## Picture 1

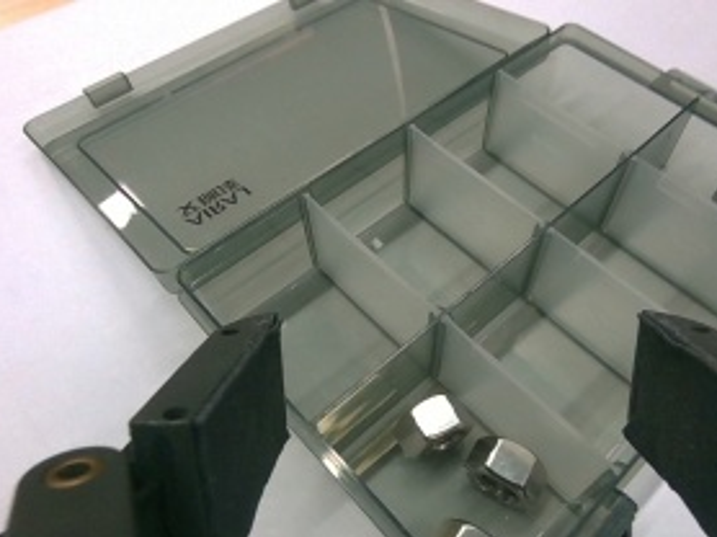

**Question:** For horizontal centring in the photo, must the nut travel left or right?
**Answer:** Left

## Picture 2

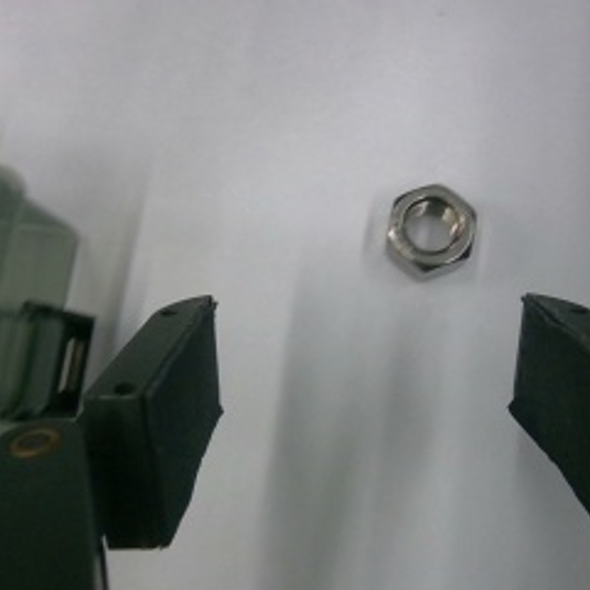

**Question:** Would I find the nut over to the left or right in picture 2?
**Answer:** Right

